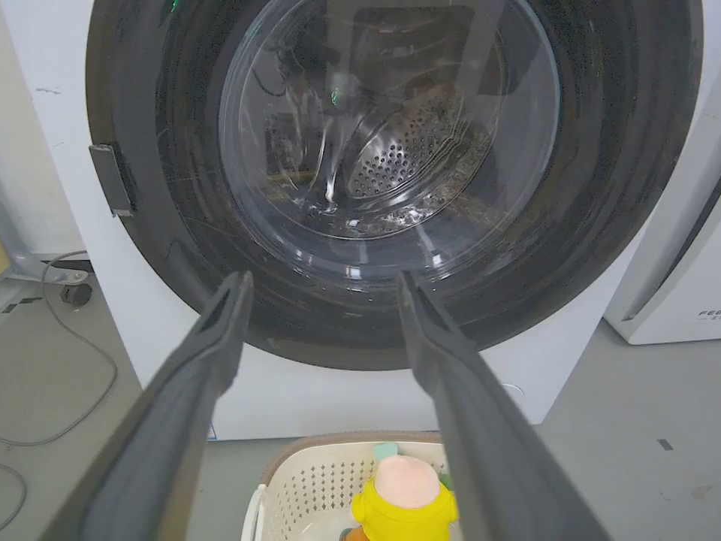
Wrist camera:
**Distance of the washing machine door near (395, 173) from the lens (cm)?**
39.7

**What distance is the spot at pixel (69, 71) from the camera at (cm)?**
26.5

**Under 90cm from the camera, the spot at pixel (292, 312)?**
yes

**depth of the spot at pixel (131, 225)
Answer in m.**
0.312

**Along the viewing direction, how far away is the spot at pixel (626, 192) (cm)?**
34.0

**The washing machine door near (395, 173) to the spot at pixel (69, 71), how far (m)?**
0.306

